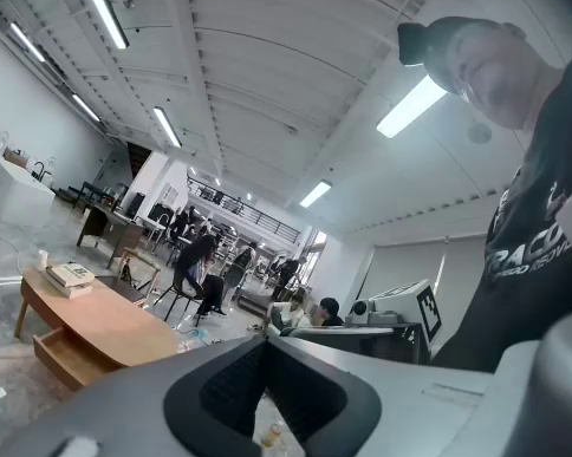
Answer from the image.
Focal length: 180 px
When you look at this picture and think about how far things are from the camera, which would you say is nearer, the table at <110, 325> or point <270, 320>?

table at <110, 325>

I need to know which is nearer the camera, point <409, 141> or point <257, 170>.

point <409, 141>

Who is nearer to the camera, point <339, 148> or point <337, 285>?

point <339, 148>

From this vantage point, how far off is point <414, 184>? Measure in feet. Digits only.

7.4

Report the depth value at point <117, 301>. Measure in feet. Digits only.

2.5

If I drew a straight line from point <270, 320> to the table at <110, 325>, how long would it be? Measure in feet. Digits only.

8.9

